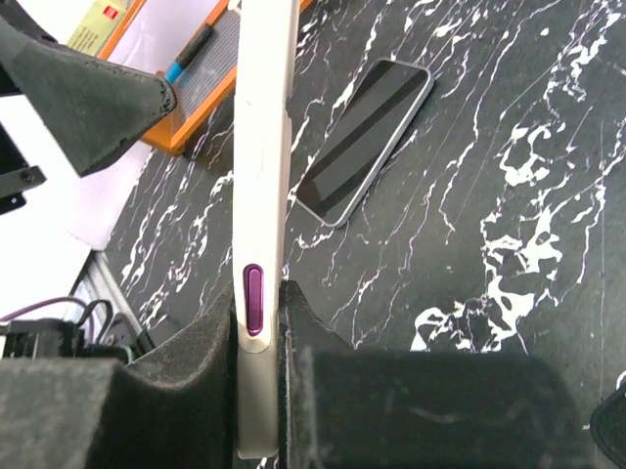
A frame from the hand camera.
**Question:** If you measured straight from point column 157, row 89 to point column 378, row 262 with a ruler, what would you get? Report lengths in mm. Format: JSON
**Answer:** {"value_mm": 203}

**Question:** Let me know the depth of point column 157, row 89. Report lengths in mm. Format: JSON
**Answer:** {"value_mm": 177}

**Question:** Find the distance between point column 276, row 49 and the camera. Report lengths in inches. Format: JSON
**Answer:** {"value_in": 3.7}

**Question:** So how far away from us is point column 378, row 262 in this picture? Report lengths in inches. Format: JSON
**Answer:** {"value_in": 12.7}

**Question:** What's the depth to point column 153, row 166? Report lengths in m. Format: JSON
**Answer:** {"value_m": 0.659}

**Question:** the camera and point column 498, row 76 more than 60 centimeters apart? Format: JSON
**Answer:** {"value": false}

